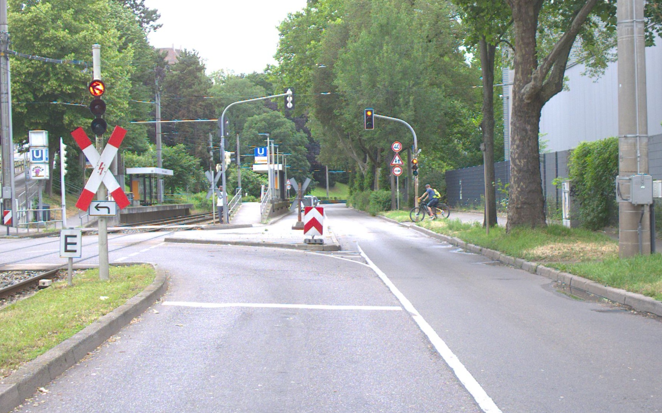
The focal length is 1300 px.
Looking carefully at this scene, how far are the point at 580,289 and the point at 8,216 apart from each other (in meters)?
40.6

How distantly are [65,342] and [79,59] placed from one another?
59.4 metres

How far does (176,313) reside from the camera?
49.8 feet

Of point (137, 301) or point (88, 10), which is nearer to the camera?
point (137, 301)

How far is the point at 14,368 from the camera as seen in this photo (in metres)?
9.71

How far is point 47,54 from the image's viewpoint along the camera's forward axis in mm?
69855

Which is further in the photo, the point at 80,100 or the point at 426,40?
the point at 426,40

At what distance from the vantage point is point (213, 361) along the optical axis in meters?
11.0

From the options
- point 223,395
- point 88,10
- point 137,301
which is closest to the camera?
point 223,395

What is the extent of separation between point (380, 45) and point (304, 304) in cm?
6360

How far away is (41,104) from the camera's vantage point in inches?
2791

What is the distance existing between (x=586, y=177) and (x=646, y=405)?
32.3 m

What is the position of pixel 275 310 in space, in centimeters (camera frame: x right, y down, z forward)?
(-69, 127, 1609)

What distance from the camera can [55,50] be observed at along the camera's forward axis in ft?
227

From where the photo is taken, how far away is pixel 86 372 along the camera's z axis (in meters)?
10.4

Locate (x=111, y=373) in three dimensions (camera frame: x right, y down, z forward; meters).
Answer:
(-1.73, 1.31, 10.29)

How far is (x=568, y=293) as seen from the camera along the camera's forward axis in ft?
66.6

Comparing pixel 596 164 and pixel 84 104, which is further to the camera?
pixel 84 104

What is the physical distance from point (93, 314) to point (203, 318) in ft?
5.67

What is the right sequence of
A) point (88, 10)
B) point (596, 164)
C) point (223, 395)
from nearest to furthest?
point (223, 395) → point (596, 164) → point (88, 10)

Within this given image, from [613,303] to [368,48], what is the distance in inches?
2427

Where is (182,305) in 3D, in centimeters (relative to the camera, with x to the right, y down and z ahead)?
(-186, 123, 1629)

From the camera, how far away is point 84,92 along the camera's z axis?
70291 millimetres
